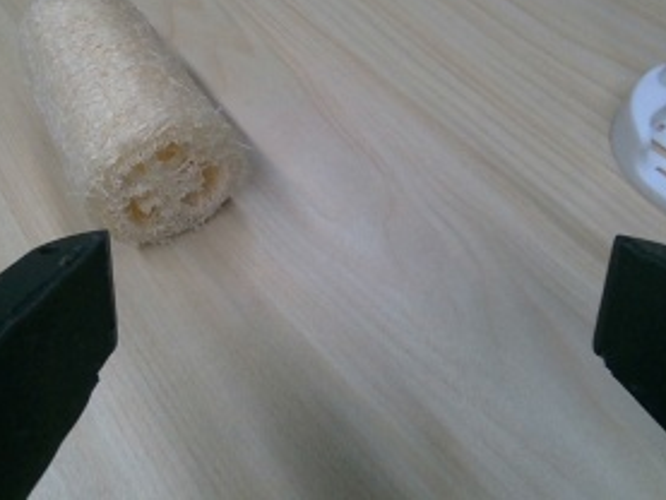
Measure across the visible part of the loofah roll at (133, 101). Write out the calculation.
Physical span: about 4.3 cm
Endpoints: (63, 150), (184, 66)
Apparent span = sqrt((184 - 63)^2 + (150 - 66)^2) = 147 px
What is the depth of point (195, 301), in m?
0.160
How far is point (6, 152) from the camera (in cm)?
19.3
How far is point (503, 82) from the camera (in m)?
0.206
